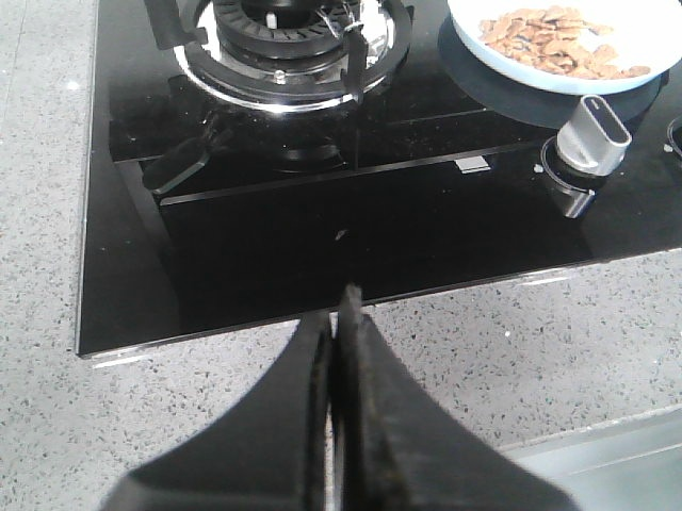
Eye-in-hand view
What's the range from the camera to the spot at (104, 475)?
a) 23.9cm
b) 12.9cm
a
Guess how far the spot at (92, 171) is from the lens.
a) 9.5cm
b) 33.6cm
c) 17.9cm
b
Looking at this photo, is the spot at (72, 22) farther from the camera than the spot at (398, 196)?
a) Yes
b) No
a
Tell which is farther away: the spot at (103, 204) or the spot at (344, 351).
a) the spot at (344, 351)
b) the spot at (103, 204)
b
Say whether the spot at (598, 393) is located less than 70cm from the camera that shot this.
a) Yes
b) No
a
